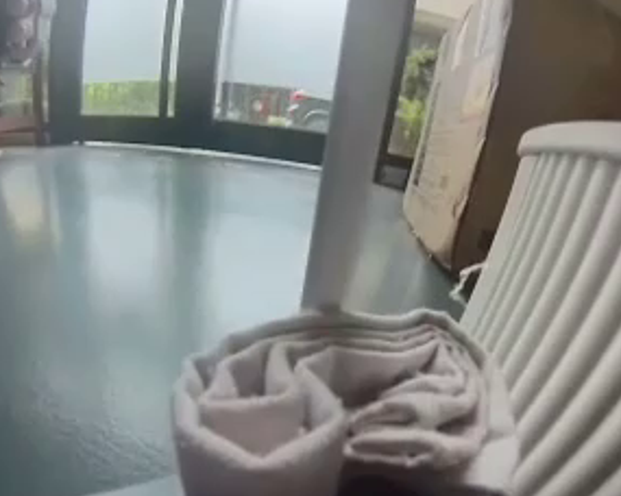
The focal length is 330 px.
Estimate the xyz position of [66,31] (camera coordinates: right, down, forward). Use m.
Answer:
(-1.255, -1.198, 1.386)

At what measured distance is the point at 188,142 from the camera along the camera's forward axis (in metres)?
1.52

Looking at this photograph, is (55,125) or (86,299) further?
(55,125)

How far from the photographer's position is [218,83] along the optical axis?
1421 millimetres

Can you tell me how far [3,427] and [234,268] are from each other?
12.16 inches

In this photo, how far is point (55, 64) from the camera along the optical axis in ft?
4.75

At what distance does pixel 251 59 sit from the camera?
1.37 m

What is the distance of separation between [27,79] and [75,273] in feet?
5.91

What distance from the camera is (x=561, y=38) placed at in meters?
0.36

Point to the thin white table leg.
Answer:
(369, 27)

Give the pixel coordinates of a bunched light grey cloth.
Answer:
(330, 438)

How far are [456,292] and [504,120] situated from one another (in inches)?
9.83

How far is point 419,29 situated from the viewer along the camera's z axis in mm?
1248

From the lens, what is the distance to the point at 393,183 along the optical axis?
1371mm

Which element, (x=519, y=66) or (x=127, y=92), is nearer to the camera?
(x=519, y=66)

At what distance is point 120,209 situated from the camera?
0.62m

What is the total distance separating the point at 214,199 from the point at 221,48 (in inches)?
39.44

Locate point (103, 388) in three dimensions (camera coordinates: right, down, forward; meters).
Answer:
(-0.155, 0.100, 0.205)

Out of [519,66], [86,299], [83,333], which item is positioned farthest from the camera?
[519,66]
